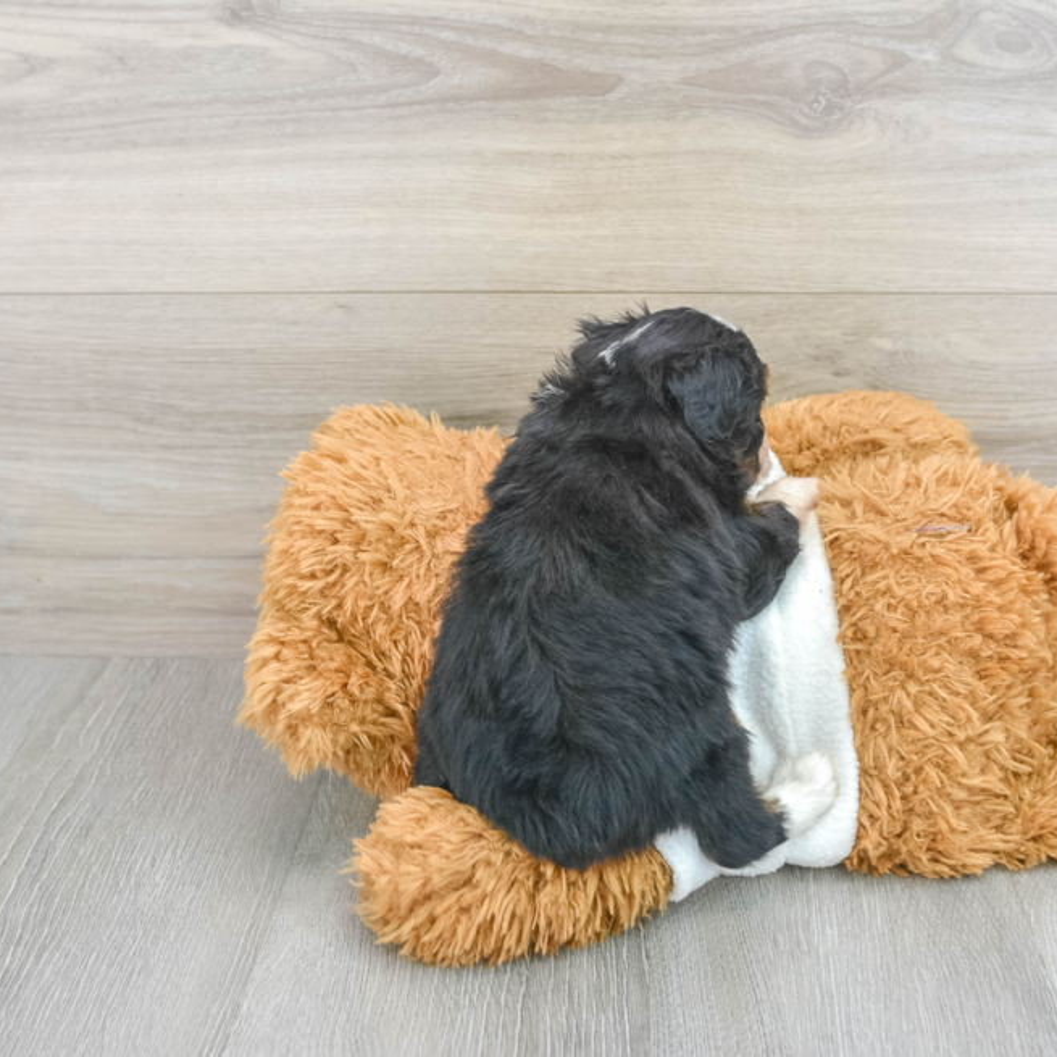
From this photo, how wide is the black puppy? 13 centimeters
